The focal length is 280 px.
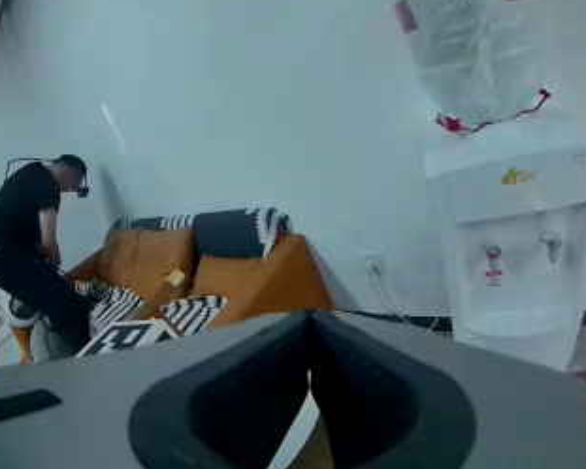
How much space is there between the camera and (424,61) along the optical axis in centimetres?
38.9

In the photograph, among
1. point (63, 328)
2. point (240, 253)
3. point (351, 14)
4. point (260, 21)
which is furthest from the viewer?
point (63, 328)

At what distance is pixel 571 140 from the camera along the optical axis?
0.299 meters

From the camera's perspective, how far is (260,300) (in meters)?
0.891

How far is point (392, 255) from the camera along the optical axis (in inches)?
36.73

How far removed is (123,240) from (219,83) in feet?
4.170

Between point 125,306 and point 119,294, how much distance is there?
0.479ft

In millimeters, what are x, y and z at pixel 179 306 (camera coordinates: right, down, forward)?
(-496, 326, 1241)

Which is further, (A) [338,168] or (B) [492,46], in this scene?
(A) [338,168]

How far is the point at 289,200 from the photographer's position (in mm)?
1018

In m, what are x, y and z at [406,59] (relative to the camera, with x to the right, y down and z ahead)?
(0.272, -0.411, 0.561)

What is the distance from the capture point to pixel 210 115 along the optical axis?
37.95 inches

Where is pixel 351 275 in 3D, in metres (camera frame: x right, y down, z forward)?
(0.221, 0.162, 1.087)

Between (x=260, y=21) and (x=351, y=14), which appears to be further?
(x=260, y=21)

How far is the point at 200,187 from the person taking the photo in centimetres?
122.3

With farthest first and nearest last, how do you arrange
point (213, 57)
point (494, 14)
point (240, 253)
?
point (240, 253)
point (213, 57)
point (494, 14)

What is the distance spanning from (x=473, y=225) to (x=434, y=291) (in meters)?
0.560

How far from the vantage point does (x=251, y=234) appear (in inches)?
43.47

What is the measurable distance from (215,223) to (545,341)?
3.889ft

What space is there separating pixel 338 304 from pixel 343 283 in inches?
5.49

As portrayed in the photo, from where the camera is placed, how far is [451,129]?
434 millimetres

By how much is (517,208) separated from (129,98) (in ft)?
4.921

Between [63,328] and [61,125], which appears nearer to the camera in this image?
[63,328]
